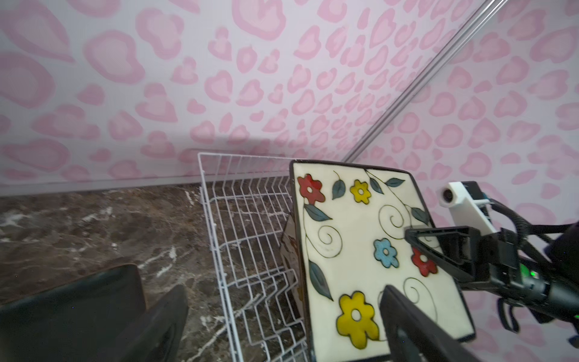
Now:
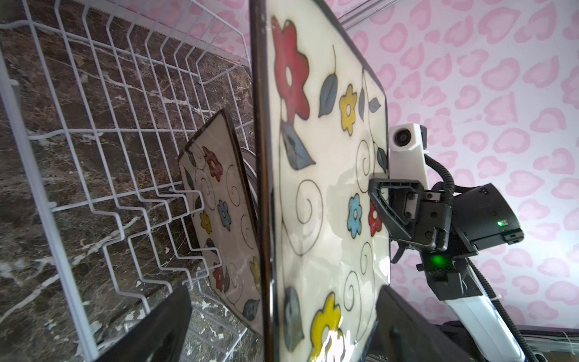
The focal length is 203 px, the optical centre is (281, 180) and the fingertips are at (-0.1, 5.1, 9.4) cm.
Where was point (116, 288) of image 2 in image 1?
[250, 344]
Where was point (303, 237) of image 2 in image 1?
[326, 250]
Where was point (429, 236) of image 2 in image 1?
[488, 272]
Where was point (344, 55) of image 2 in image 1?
[344, 170]
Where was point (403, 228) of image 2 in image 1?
[460, 268]
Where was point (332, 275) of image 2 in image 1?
[359, 281]
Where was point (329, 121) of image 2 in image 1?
[341, 200]
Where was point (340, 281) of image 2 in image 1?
[371, 289]
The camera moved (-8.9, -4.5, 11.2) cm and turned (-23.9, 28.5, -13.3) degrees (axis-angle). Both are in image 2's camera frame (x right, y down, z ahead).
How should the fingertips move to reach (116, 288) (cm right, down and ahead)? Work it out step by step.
Same point in image 1: (250, 344)
Lens distortion: small, but non-square pixels can throw off triangulation
Estimated depth ≈ 24.6 cm
Right of the camera ≈ -20.1 cm
Down from the camera ≈ 12.3 cm
From the fingertips = (right, down, depth) - fingertips = (-20.1, 12.3, 24.6) - (-0.1, 5.1, 9.4) = (-20.0, 7.2, 15.2) cm
Between the fingers? no
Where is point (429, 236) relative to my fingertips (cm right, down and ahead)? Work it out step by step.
Same point in image 1: (488, 272)
Lens distortion: small
With the camera's turn undone = (488, 272) rotated by (23.9, -28.5, 13.3) degrees = (325, 191)
Disparity in x = 325 - 429 = -104 px
Pixels from centre = 325 - 281 = 44 px
Depth = (focal length · move right - pixels from centre · move ahead) / disparity = (203 · (-8.9) - 44 · 11.2) / (-104) = (-1806.7 - 492.8) / (-104) = -2299.5 / (-104) = 22.1 cm
Right of the camera ≈ 16.1 cm
Down from the camera ≈ 5.7 cm
From the fingertips = (right, down, depth) - fingertips = (16.1, 5.7, 22.1) - (-0.1, 5.1, 9.4) = (16.2, 0.6, 12.7) cm
Between the fingers? no
